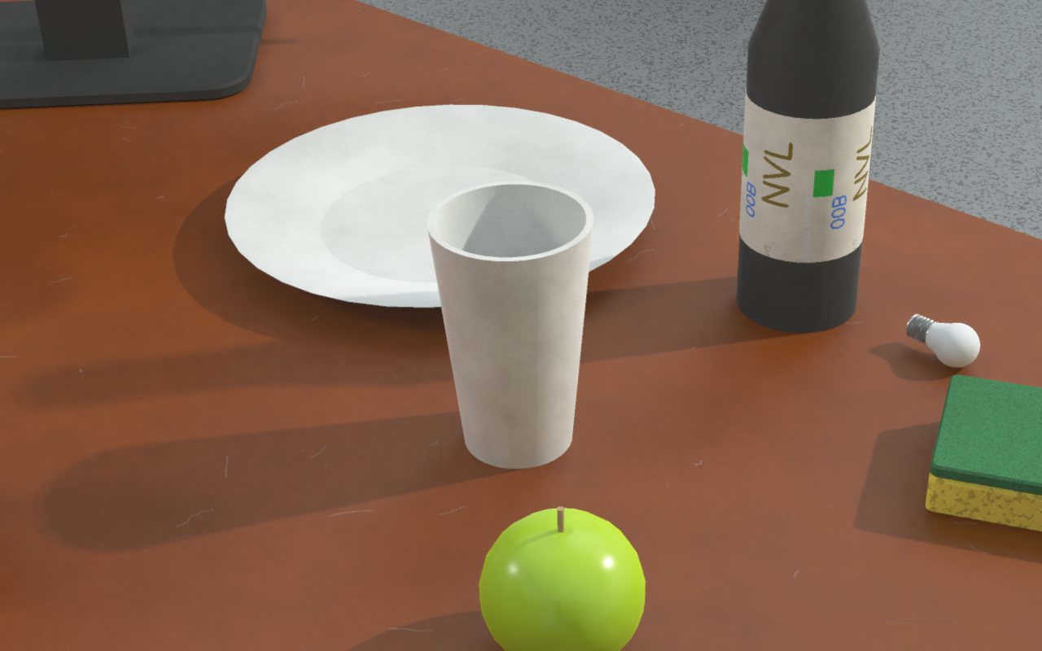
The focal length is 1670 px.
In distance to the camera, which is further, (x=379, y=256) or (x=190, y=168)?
(x=190, y=168)

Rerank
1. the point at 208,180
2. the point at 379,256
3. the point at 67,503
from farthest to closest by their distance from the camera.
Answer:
1. the point at 208,180
2. the point at 379,256
3. the point at 67,503

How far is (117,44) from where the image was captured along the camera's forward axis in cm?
110.3

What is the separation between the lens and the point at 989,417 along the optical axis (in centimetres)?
71.0

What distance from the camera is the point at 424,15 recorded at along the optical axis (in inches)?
123.79

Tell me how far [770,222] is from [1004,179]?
1.84 meters

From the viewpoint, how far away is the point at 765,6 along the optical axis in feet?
2.49

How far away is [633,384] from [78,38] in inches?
20.30

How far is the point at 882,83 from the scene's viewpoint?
2.82 metres

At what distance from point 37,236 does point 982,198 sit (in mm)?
1816

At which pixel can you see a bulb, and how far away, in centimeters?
(946, 340), 77.6 centimeters

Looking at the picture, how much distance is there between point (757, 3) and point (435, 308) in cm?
242.3

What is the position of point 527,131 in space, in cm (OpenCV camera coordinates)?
(0.4, -11.4, 98.3)

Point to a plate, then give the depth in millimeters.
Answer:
(388, 181), 957 millimeters

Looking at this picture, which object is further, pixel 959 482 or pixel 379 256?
pixel 379 256

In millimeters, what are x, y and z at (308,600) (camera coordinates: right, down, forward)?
(-84, 109, 662)

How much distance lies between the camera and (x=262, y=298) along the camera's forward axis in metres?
0.86

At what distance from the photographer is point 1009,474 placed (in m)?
0.68

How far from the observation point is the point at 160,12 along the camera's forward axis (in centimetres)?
117.5
